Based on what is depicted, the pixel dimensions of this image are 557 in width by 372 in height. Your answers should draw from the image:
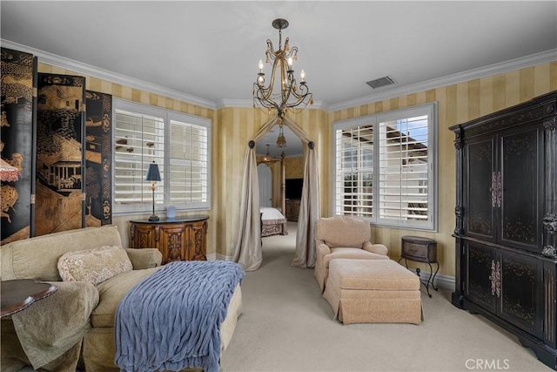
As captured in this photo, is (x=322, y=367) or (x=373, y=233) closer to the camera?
(x=322, y=367)

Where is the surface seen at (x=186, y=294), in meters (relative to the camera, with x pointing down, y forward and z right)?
(0.82, 2.06, -0.70)

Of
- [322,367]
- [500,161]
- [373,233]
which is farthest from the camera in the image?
[373,233]

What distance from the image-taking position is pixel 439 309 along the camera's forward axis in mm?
3105

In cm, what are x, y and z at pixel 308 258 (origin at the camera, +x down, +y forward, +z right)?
(126, 469, 52)

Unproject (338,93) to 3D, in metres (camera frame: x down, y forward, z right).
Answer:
(-1.52, 4.45, 0.98)

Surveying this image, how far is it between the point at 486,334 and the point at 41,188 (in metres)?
4.76

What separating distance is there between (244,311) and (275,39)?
2964mm

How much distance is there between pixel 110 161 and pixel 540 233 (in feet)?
15.6

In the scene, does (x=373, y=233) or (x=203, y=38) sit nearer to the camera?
(x=203, y=38)

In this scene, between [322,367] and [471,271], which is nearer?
[322,367]

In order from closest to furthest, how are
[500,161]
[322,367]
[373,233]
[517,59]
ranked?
[322,367]
[500,161]
[517,59]
[373,233]

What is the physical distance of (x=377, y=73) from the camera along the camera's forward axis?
145 inches

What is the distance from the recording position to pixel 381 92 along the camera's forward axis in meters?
4.35

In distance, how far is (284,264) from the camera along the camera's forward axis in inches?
193

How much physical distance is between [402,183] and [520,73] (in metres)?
1.89

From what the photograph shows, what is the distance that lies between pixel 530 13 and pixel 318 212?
3.43 metres

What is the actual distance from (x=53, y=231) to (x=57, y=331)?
147 cm

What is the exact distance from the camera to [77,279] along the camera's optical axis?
7.49 feet

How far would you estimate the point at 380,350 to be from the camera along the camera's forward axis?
2.30m

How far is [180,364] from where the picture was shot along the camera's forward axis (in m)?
1.91

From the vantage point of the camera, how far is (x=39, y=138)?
9.45ft

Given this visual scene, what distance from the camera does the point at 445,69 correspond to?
3.52 metres
